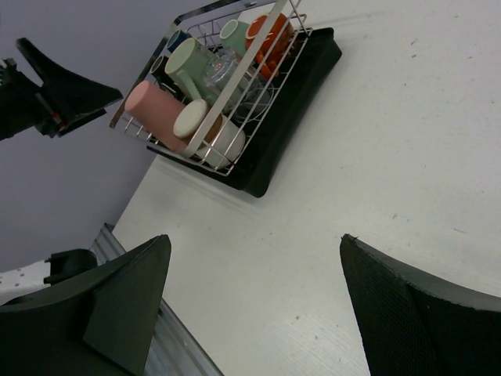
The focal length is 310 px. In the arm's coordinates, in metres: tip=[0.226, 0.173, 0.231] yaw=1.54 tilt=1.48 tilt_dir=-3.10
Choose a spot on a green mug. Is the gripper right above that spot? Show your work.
Green mug: at (186, 63)
Where the gripper would land: (403, 309)
Gap right in the image: about -0.181 m
Gap up in the image: about 0.362 m
Image right, in the arm's axes = (cos(yaw), sin(yaw)) = (cos(1.54), sin(1.54)) = (0.031, 1.000)
Image up, in the arm's axes = (-sin(yaw), cos(yaw)) = (-1.000, 0.031)
Move = gap right * image right + gap up * image up = -0.181 * (0.031, 1.000) + 0.362 * (-1.000, 0.031) = (-0.368, -0.170) m
Goal = tip + move = (0.226, 0.173) + (-0.368, -0.170) = (-0.142, 0.003) m
Length of the move = sqrt((-0.368)^2 + (-0.170)^2) = 0.405 m
Lined up (within 0.02 m)? 0.405 >= 0.02, so no
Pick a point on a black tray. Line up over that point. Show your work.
Black tray: at (251, 175)
Where the gripper would land: (403, 309)
Gap right in the image: about -0.151 m
Gap up in the image: about 0.200 m
Image right, in the arm's axes = (cos(yaw), sin(yaw)) = (cos(1.54), sin(1.54)) = (0.031, 1.000)
Image up, in the arm's axes = (-sin(yaw), cos(yaw)) = (-1.000, 0.031)
Move = gap right * image right + gap up * image up = -0.151 * (0.031, 1.000) + 0.200 * (-1.000, 0.031) = (-0.205, -0.145) m
Goal = tip + move = (0.226, 0.173) + (-0.205, -0.145) = (0.021, 0.028) m
Length of the move = sqrt((-0.205)^2 + (-0.145)^2) = 0.251 m
Lined up to begin with (within 0.02 m)? 0.251 >= 0.02, so no
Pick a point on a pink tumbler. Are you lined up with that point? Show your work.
Pink tumbler: at (155, 109)
Where the gripper would land: (403, 309)
Gap right in the image: about -0.250 m
Gap up in the image: about 0.307 m
Image right, in the arm's axes = (cos(yaw), sin(yaw)) = (cos(1.54), sin(1.54)) = (0.031, 1.000)
Image up, in the arm's axes = (-sin(yaw), cos(yaw)) = (-1.000, 0.031)
Move = gap right * image right + gap up * image up = -0.250 * (0.031, 1.000) + 0.307 * (-1.000, 0.031) = (-0.315, -0.240) m
Goal = tip + move = (0.226, 0.173) + (-0.315, -0.240) = (-0.089, -0.067) m
Length of the move = sqrt((-0.315)^2 + (-0.240)^2) = 0.396 m
Lined up (within 0.02 m)? 0.396 >= 0.02, so no
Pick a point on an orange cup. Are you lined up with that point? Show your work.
Orange cup: at (282, 43)
Where the gripper would land: (403, 309)
Gap right in the image: about -0.053 m
Gap up in the image: about 0.378 m
Image right, in the arm's axes = (cos(yaw), sin(yaw)) = (cos(1.54), sin(1.54)) = (0.031, 1.000)
Image up, in the arm's axes = (-sin(yaw), cos(yaw)) = (-1.000, 0.031)
Move = gap right * image right + gap up * image up = -0.053 * (0.031, 1.000) + 0.378 * (-1.000, 0.031) = (-0.380, -0.041) m
Goal = tip + move = (0.226, 0.173) + (-0.380, -0.041) = (-0.154, 0.132) m
Length of the move = sqrt((-0.380)^2 + (-0.041)^2) = 0.382 m
Lined up (within 0.02 m)? 0.382 >= 0.02, so no
